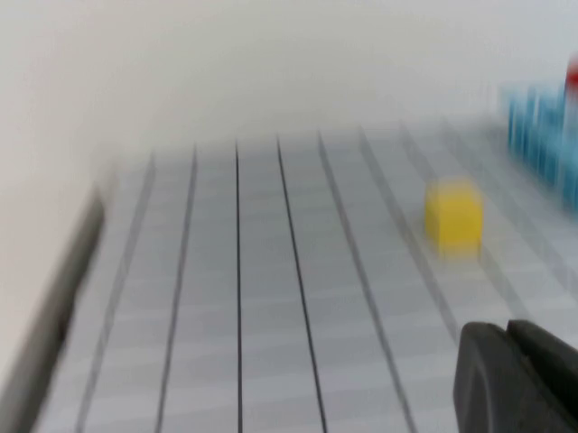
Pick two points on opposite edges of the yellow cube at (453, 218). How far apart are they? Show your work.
Real span ~ 4.7 cm
Edge pixels: (424, 218), (483, 218)
Span in pixels = 483 - 424 = 59 px
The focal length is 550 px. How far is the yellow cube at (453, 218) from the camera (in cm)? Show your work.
Distance from the camera = focal length * real span / span in pixels = 550 * 4.7 / 59 = 43.8 cm
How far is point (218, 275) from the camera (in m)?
0.453
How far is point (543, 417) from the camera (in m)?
0.076
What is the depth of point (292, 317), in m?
0.400
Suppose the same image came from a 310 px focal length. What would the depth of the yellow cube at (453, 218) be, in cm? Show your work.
Distance from the camera = focal length * real span / span in pixels = 310 * 4.7 / 59 = 24.7 cm
